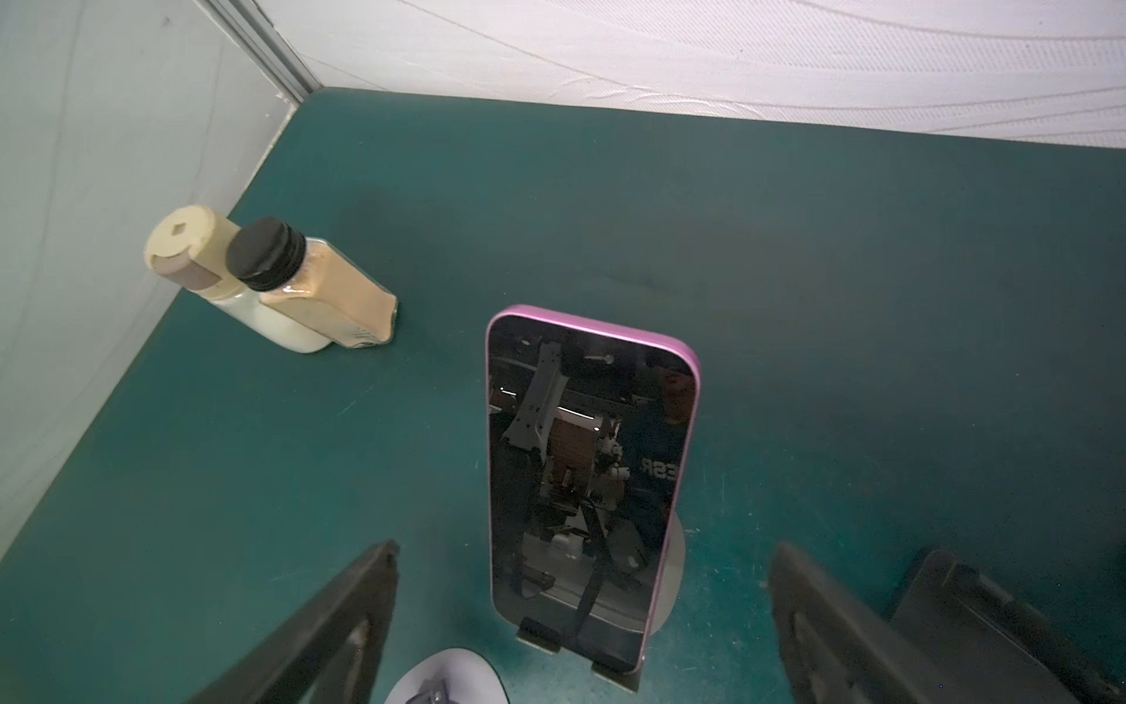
> Where along the depth axis is the white bottle, counting from the camera (millimeters)? Answer in JSON.
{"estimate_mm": 238}
> Find the true width of the phone. (Unit: millimeters) Answer in JSON.
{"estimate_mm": 70}
